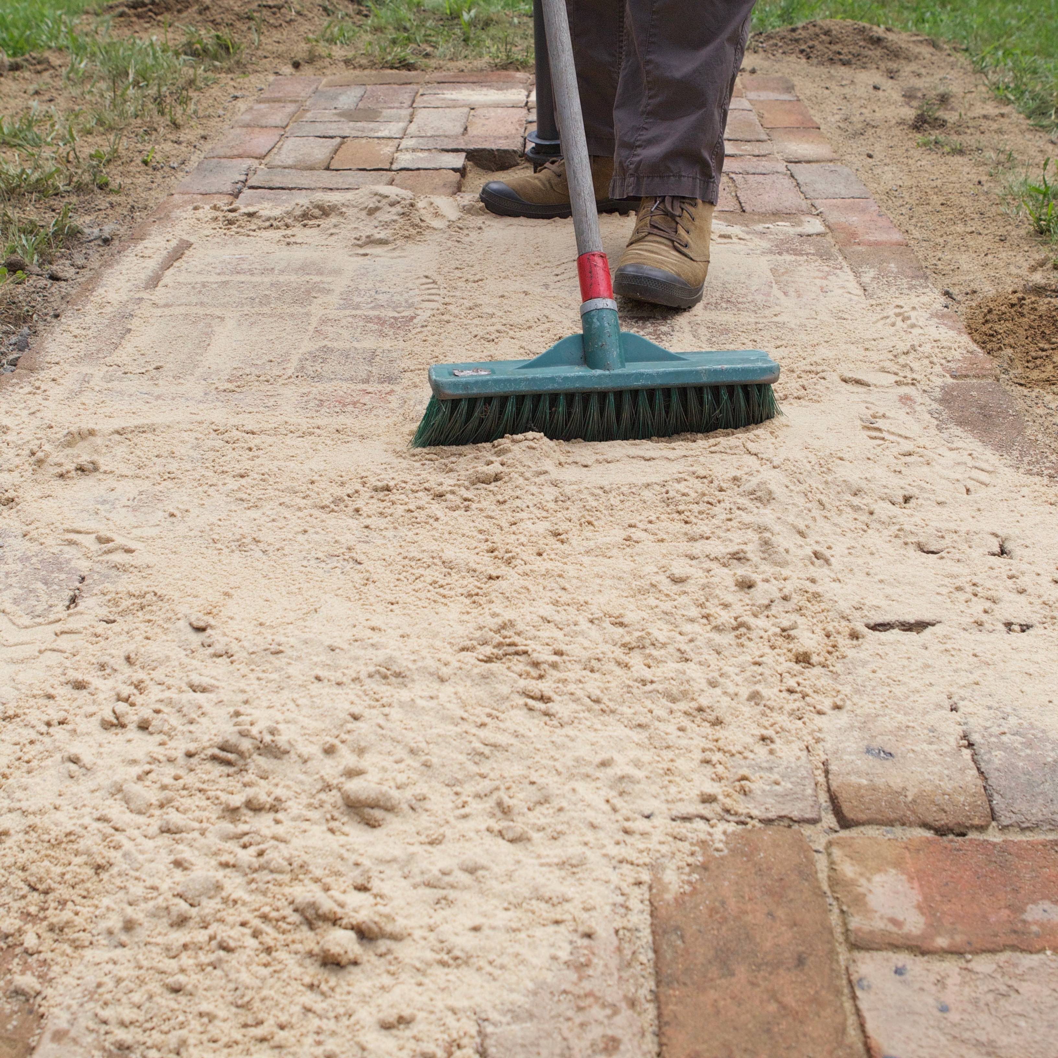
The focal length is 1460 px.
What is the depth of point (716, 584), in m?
1.369
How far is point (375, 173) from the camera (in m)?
2.299
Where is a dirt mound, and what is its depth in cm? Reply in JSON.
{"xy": [835, 43], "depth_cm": 302.1}
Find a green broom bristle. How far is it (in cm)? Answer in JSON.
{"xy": [596, 413], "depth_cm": 157.0}
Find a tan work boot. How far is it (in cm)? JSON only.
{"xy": [551, 192], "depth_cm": 214.1}
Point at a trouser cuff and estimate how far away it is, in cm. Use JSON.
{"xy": [664, 187], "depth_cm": 190.3}
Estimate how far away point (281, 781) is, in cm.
121.8
